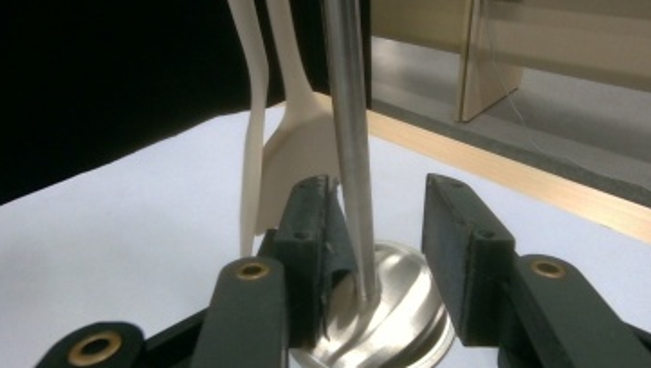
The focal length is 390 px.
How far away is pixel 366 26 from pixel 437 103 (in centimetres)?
69.3

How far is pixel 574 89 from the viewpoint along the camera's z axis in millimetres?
1977

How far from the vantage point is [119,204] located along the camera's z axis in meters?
0.490

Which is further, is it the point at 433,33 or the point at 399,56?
the point at 399,56

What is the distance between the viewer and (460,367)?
27.8 centimetres

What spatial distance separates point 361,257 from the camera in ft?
0.951

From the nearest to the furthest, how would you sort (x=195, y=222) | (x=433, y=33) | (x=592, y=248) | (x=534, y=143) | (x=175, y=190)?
(x=592, y=248) < (x=195, y=222) < (x=175, y=190) < (x=534, y=143) < (x=433, y=33)

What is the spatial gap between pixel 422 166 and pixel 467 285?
1.391 ft

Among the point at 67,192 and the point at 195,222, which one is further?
the point at 67,192

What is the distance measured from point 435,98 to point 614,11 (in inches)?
37.57

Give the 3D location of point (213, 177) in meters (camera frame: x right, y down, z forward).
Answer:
(-0.145, -0.008, 0.518)

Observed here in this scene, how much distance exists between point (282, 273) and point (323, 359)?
25.2 cm

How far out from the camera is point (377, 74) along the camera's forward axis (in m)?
2.466

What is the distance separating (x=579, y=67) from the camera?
135.7cm

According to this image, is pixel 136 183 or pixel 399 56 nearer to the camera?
pixel 136 183

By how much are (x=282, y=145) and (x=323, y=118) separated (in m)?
0.034

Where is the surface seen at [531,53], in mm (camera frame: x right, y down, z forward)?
(796, -506, 1470)

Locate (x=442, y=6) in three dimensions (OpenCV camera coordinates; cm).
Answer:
(50.3, -76.0, 164.4)

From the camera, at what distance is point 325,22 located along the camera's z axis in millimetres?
199

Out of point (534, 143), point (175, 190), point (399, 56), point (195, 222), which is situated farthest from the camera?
point (399, 56)

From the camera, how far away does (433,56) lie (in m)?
2.615

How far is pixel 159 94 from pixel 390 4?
1.474 m

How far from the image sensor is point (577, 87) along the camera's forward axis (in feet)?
6.512
